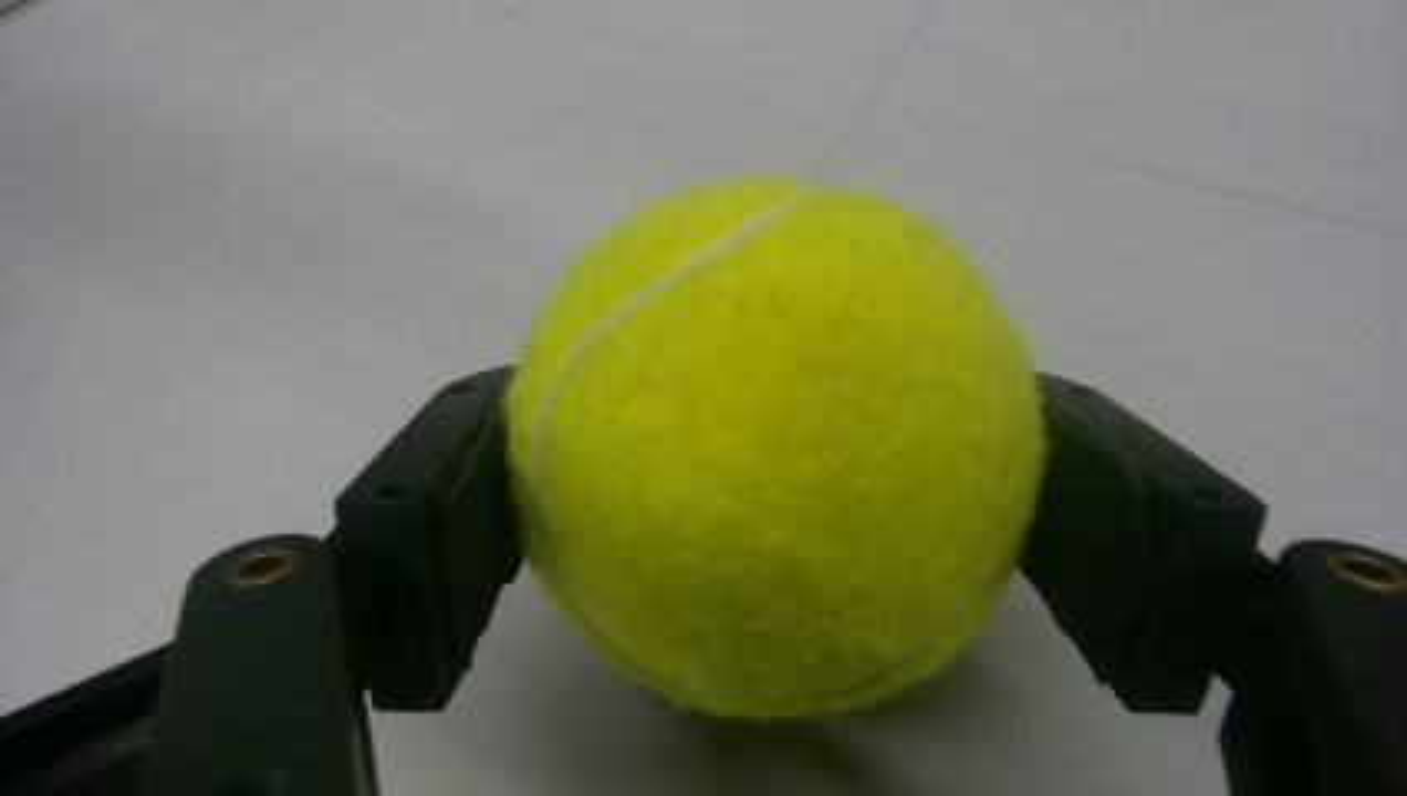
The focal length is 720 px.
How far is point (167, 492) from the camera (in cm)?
13.7
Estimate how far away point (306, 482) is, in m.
0.136
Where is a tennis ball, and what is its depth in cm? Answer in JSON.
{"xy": [774, 409], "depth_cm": 5.4}
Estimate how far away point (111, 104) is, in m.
0.212
